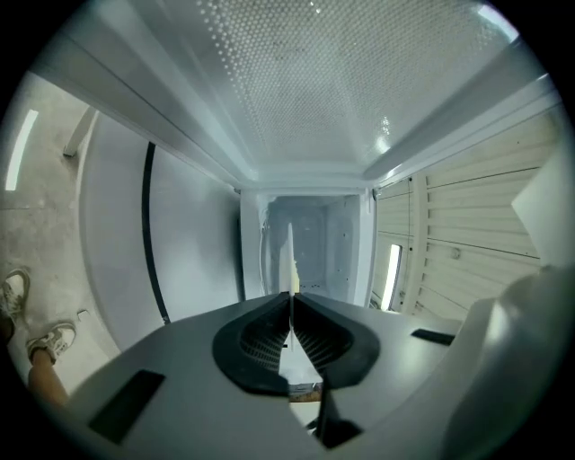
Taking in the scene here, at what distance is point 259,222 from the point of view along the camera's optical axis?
218 mm

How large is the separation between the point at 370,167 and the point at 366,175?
1.8cm

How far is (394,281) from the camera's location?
1.71m

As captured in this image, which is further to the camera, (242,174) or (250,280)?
(250,280)

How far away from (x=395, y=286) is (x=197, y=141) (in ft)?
8.55

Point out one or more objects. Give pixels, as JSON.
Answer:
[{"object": "plate", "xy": [291, 256]}]

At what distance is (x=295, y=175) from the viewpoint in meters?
0.16

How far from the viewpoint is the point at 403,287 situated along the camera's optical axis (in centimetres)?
181.9

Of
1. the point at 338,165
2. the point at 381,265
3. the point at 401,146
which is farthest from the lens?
the point at 381,265

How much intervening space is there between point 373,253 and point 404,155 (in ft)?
0.55

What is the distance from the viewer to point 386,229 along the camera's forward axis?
2438 millimetres

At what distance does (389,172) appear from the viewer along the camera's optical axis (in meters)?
0.13

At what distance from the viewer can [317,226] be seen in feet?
1.48

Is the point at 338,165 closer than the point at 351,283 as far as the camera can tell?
Yes

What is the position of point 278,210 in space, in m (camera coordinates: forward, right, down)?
(0.445, -0.032, -0.055)

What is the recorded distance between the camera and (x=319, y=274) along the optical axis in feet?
1.55

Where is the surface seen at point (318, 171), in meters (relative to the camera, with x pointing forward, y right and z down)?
(0.153, 0.036, -0.067)

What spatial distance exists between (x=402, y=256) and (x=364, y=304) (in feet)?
8.47
